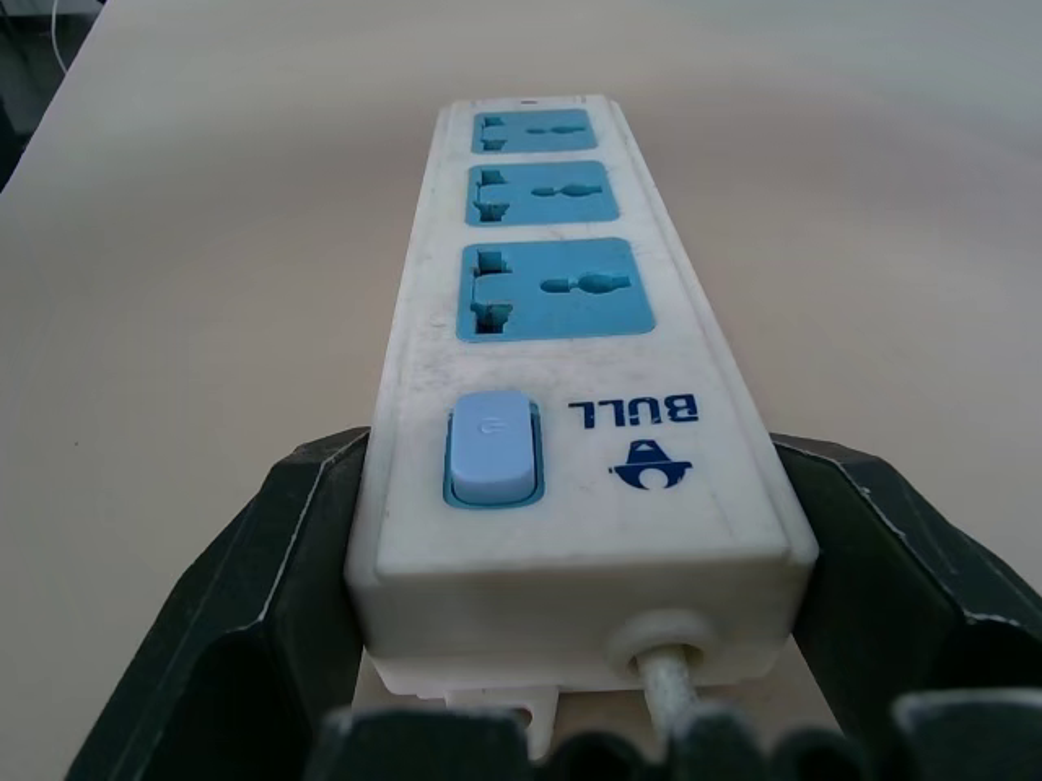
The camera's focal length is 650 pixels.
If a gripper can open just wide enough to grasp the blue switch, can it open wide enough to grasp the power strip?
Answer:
No.
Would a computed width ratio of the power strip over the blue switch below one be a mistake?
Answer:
Yes.
